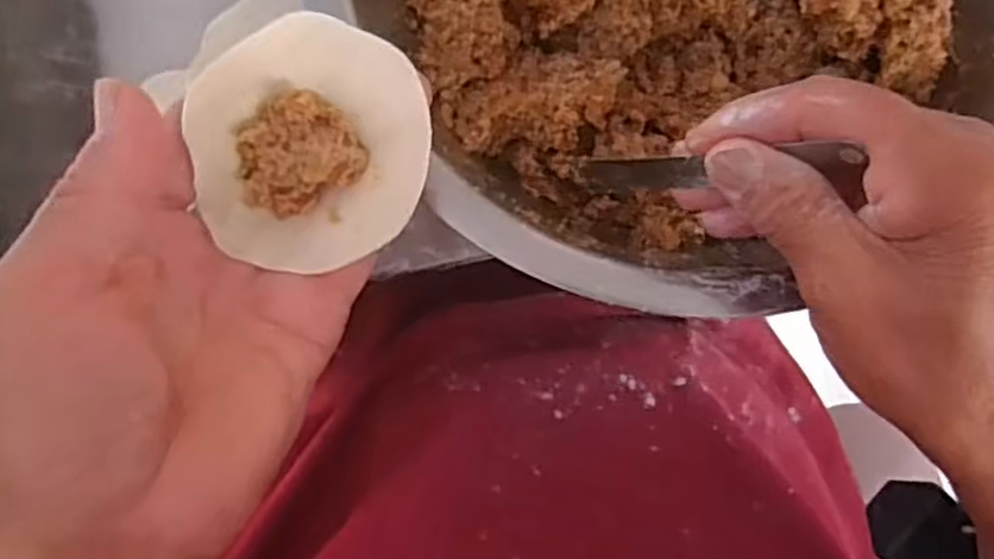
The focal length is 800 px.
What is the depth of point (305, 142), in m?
0.227
